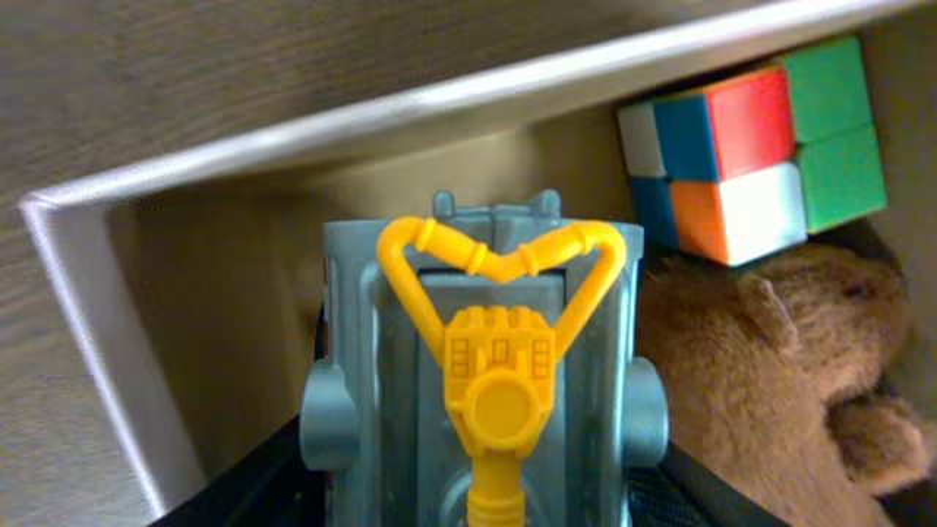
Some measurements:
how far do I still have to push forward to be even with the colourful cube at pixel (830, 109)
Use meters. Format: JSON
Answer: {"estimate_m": 0.062}
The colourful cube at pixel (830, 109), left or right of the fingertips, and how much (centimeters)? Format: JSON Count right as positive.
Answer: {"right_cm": 9.8}
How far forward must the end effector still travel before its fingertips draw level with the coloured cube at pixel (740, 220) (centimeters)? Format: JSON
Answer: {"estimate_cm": 5.1}
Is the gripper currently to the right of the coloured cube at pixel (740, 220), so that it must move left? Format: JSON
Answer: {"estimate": false}
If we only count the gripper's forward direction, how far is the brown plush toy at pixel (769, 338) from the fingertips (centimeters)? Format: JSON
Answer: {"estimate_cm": 3.3}
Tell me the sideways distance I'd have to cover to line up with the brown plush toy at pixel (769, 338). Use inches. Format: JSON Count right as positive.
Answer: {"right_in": 3.2}
